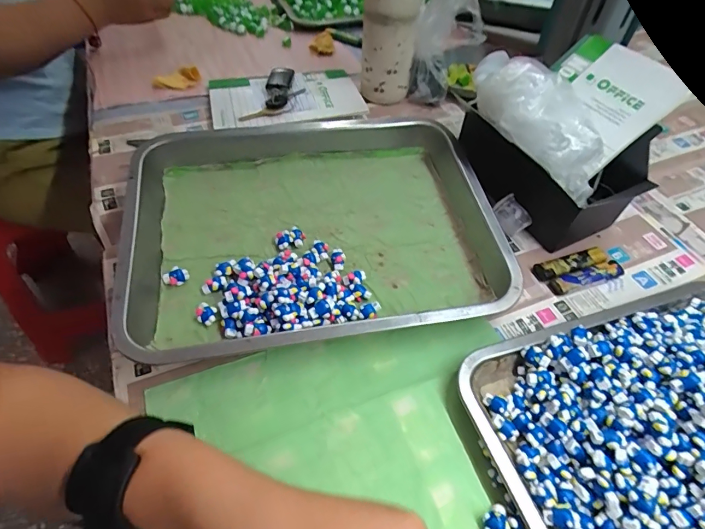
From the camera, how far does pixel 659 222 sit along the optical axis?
49.1 centimetres

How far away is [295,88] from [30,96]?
2.064 ft

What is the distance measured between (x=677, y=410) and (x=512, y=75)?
12.70 inches

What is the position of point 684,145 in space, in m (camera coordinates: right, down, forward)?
(0.468, -0.168, 0.591)

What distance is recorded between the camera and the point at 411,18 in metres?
0.496

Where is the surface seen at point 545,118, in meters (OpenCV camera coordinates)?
(0.189, -0.142, 0.409)

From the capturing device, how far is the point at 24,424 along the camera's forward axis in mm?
232

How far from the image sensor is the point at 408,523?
0.573ft

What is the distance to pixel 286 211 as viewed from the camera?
0.453m

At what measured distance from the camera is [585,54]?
48.4 centimetres

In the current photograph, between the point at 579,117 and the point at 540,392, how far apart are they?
27.2cm

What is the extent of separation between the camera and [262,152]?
499 millimetres

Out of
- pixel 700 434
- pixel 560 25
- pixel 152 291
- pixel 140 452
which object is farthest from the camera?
pixel 560 25

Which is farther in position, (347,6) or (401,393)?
(347,6)

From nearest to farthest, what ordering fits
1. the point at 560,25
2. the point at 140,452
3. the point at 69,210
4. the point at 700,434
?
the point at 140,452
the point at 700,434
the point at 560,25
the point at 69,210

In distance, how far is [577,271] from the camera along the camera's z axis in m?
0.425

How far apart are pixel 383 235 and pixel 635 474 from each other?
28.9 centimetres

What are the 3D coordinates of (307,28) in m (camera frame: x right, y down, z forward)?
(-0.078, -0.407, 0.721)

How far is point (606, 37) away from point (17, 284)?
1.266 metres

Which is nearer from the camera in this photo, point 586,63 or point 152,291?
point 152,291

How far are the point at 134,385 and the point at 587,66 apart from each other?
22.44 inches

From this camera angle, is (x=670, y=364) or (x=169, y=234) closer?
(x=670, y=364)

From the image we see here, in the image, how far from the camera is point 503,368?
1.177 feet
